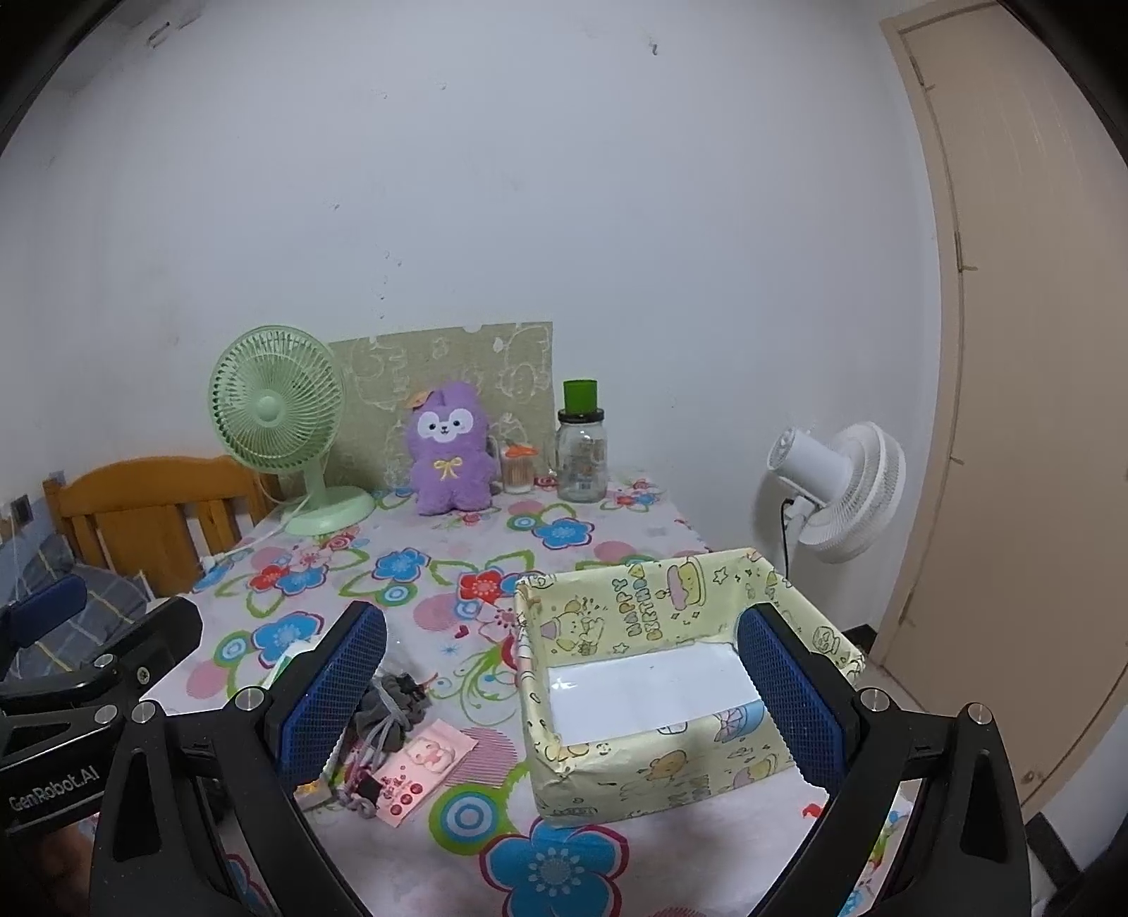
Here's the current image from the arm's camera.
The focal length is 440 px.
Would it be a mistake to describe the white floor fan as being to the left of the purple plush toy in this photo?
yes
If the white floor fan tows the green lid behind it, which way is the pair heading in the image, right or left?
right
